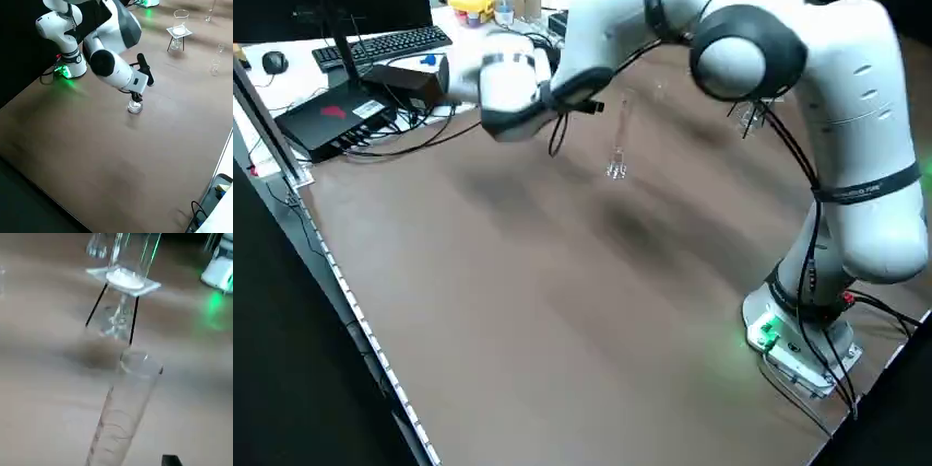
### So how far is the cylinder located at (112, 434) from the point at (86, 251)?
~109.8 cm

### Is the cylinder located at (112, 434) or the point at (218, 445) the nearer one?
the cylinder located at (112, 434)

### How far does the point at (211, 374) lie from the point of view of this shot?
~69.2 cm

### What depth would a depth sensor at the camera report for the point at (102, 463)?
~25.7 cm

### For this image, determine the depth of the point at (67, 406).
~49.4 cm

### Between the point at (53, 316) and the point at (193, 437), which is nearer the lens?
the point at (193, 437)

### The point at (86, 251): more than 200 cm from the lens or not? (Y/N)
N

